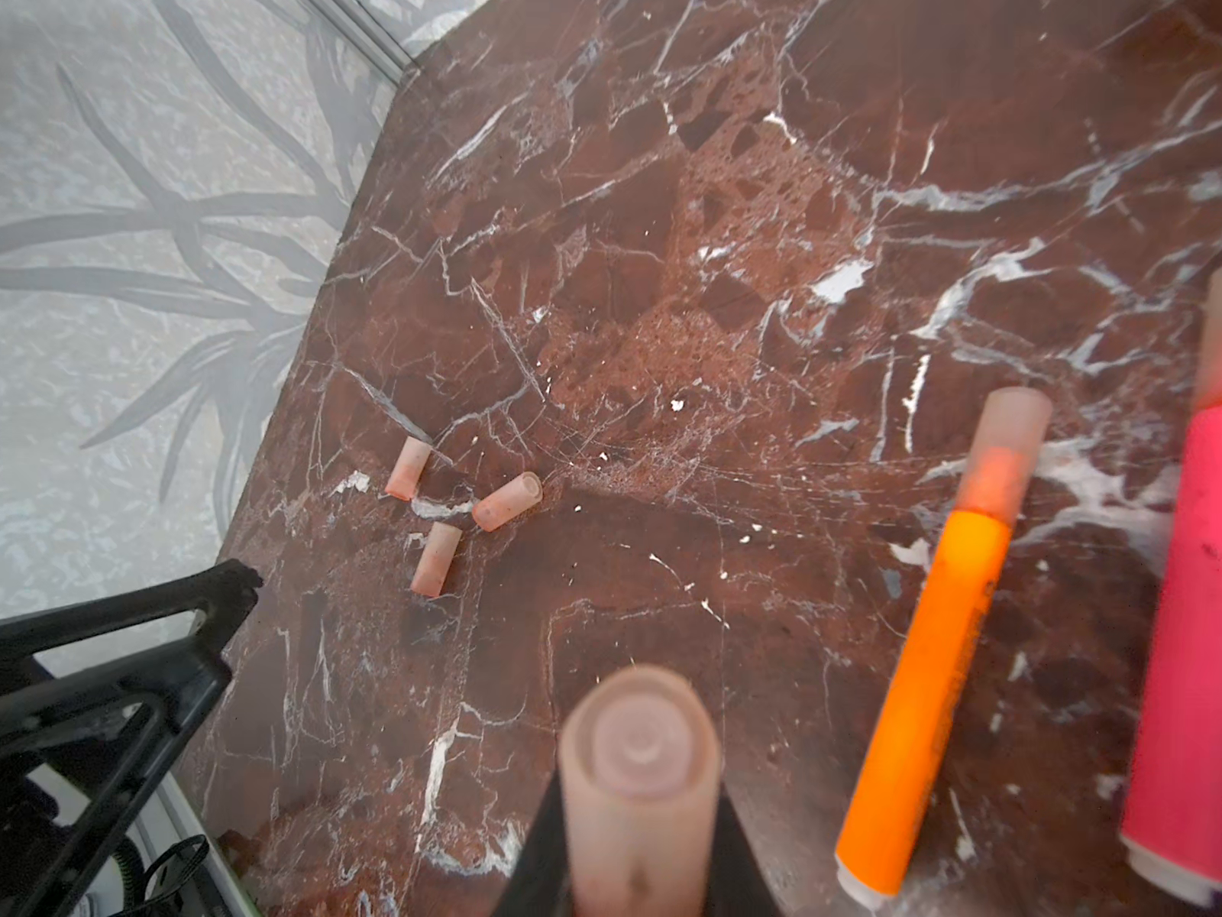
**Question:** Reading the objects left to right like words in a sentence, does the orange pen seen at (904,753) come before or after the pink pen seen at (1179,823)?
**Answer:** Before.

**Question:** If a wiper moved leftward across the whole photo, which would it pass later, the pink pen seen at (1179,823) or the orange pen seen at (904,753)?
**Answer:** The orange pen.

